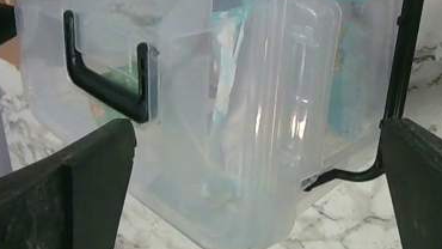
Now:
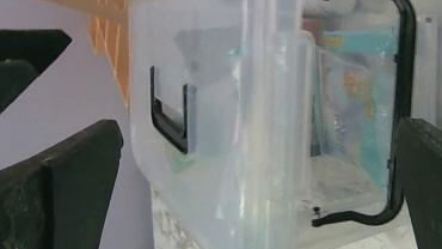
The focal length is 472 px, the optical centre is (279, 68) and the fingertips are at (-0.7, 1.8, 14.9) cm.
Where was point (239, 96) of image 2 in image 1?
[232, 65]
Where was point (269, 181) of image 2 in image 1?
[281, 160]
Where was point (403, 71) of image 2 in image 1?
[407, 34]
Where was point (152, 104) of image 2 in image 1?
[69, 57]
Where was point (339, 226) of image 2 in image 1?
[323, 186]
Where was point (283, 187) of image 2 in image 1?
[299, 167]
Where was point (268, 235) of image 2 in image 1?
[278, 214]
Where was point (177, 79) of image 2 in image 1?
[118, 32]
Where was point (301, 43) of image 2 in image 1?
[324, 13]
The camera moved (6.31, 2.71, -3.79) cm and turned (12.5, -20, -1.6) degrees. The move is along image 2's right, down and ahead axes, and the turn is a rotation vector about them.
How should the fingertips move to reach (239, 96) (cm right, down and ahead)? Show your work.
Same point in image 1: (232, 65)
Lens distortion: small
Without the rotation = (232, 65) rotated by (-12.5, 20, 1.6) degrees = (400, 173)
Parallax in x = 400 - 239 = 161 px
Pixels from centre = 400 - 279 = 121 px
Depth = (focal length * move right - pixels from centre * move ahead) / parallax = (472 * 6.31 - 121 * (-3.79)) / 161 = (2978.32 - (-458.59)) / 161 = 3436.91 / 161 = 21.3 cm
Right of the camera = (x - centre x) * depth / focal length = (239 - 279) * 21.3 / 472 = -1.8 cm
Down from the camera = (y - centre y) * depth / focal length = (96 - 68) * 21.3 / 472 = 1.3 cm
From the fingertips = (right, down, depth) - fingertips = (-1.8, 1.3, 21.3) - (-0.7, 1.8, 14.9) = (-1.1, -0.5, 6.4) cm
Between the fingers? no
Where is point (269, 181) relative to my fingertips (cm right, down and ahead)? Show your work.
Same point in image 1: (281, 160)
Lens distortion: small
Without the rotation = (281, 160) rotated by (-12.5, 20, 1.6) degrees = (456, 288)
Parallax in x = 456 - 269 = 187 px
Pixels from centre = 456 - 279 = 177 px
Depth = (focal length * move right - pixels from centre * move ahead) / parallax = (472 * 6.31 - 177 * (-3.79)) / 187 = (2978.32 - (-670.83)) / 187 = 3649.15 / 187 = 19.5 cm
Right of the camera = (x - centre x) * depth / focal length = (269 - 279) * 19.5 / 472 = -0.4 cm
Down from the camera = (y - centre y) * depth / focal length = (181 - 68) * 19.5 / 472 = 4.7 cm
From the fingertips = (right, down, depth) - fingertips = (-0.4, 4.7, 19.5) - (-0.7, 1.8, 14.9) = (0.3, 2.9, 4.6) cm
Between the fingers? no
